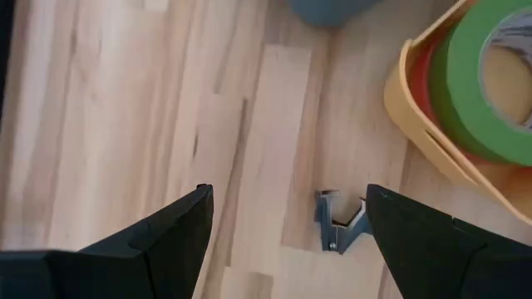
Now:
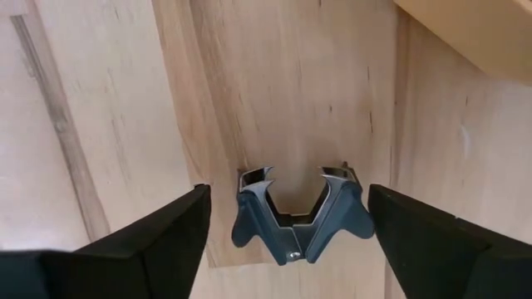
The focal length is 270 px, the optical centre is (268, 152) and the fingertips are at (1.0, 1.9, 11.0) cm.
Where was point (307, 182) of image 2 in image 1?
[347, 208]
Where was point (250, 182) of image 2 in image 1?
[324, 194]
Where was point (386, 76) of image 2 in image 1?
[399, 168]
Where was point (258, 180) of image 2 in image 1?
[328, 193]
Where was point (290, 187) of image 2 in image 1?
[338, 209]
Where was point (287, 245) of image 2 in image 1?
[331, 237]
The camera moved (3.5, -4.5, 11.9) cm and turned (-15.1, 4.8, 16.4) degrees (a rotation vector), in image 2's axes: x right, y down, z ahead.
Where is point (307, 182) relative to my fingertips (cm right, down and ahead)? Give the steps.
Same point in image 1: (347, 208)
Lens distortion: small
Without the rotation = (347, 208) rotated by (15.1, -4.8, -16.4) degrees = (325, 116)
Shift in y = 116 − 182 = -66 px
Pixels from centre = 116 − 152 = -36 px
Depth = (focal length × move down − pixels from centre × move ahead) ÷ shift = (270 × (-4.5) − (-36) × 11.9) ÷ (-66) = (-1215 − (-428.4)) ÷ (-66) = -786.6 ÷ (-66) = 11.9 cm
Right of the camera = (x − centre x) × depth ÷ focal length = (307 − 268) × 11.9 ÷ 270 = 1.7 cm
Down from the camera = (y − centre y) × depth ÷ focal length = (182 − 152) × 11.9 ÷ 270 = 1.3 cm
From the fingertips = (right, down, depth) − fingertips = (1.7, 1.3, 11.9) − (1.0, 1.9, 11.0) = (0.7, -0.6, 0.9) cm
Between the fingers? maybe
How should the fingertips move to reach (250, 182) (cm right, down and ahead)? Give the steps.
Same point in image 1: (324, 194)
Lens distortion: small
Without the rotation = (324, 194) rotated by (15.1, -4.8, -16.4) degrees = (300, 109)
Shift in y = 109 − 182 = -73 px
Pixels from centre = 109 − 152 = -43 px
Depth = (focal length × move down − pixels from centre × move ahead) ÷ shift = (270 × (-4.5) − (-43) × 11.9) ÷ (-73) = (-1215 − (-511.7)) ÷ (-73) = -703.3 ÷ (-73) = 9.6 cm
Right of the camera = (x − centre x) × depth ÷ focal length = (250 − 268) × 9.6 ÷ 270 = -0.6 cm
Down from the camera = (y − centre y) × depth ÷ focal length = (182 − 152) × 9.6 ÷ 270 = 1.1 cm
From the fingertips = (right, down, depth) − fingertips = (-0.6, 1.1, 9.6) − (1.0, 1.9, 11.0) = (-1.6, -0.8, -1.4) cm
Between the fingers? maybe
